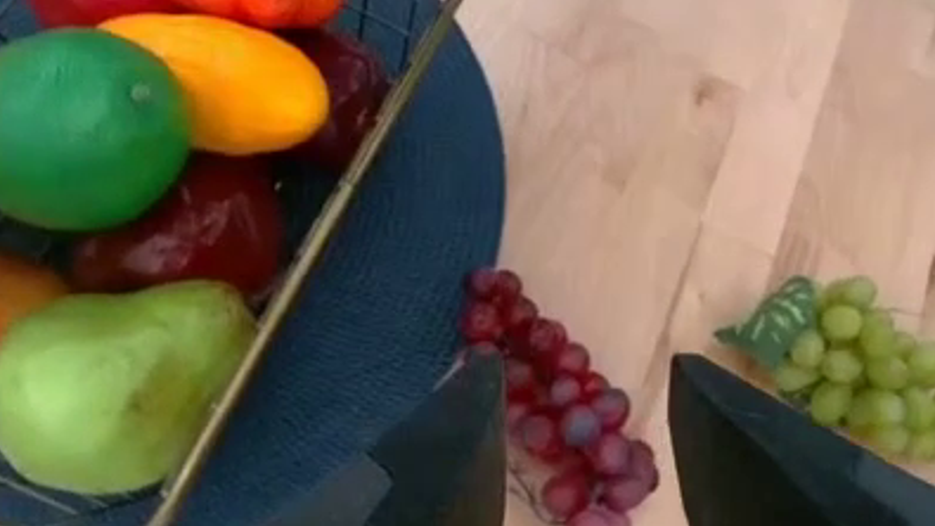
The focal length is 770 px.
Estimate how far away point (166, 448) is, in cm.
26.1
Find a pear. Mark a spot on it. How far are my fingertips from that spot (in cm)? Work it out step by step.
Where the fingertips would meet: at (586, 387), depth ~ 11.0 cm
Pear: at (107, 392), depth ~ 24.6 cm
Forward = object depth - fingertip depth = 24.6 - 11.0 = 13.6 cm
Right of the fingertips ~ -14.2 cm
Down from the fingertips ~ 2.6 cm
Straight-line distance = sqrt(forward**2 + right**2 + down**2) = sqrt(13.6**2 + (-14.2)**2 + 2.6**2) = 19.8 cm
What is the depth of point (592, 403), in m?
0.338
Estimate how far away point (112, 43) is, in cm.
24.6
